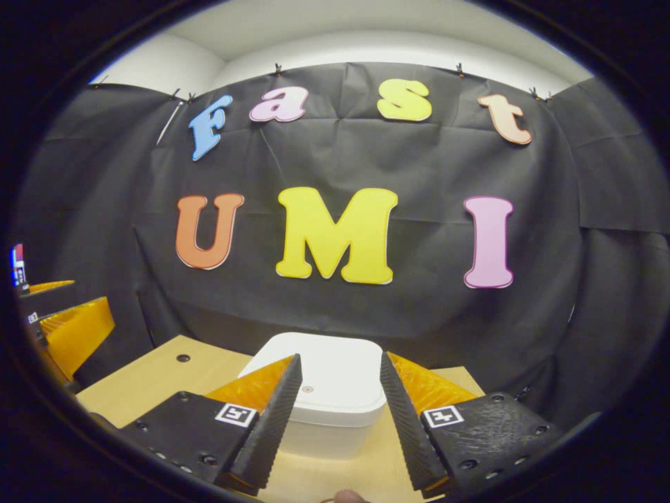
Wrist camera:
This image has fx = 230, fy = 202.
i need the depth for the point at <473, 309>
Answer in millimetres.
The range from the camera to the point at <473, 309> is 539 millimetres.
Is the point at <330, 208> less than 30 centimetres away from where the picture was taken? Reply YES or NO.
NO
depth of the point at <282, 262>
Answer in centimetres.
The point at <282, 262> sits 65 centimetres from the camera.
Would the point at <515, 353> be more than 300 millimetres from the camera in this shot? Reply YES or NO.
YES
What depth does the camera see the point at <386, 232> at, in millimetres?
The point at <386, 232> has a depth from the camera of 596 millimetres.
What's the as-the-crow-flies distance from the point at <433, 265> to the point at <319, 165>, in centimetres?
The point at <433, 265> and the point at <319, 165> sit about 47 centimetres from each other.
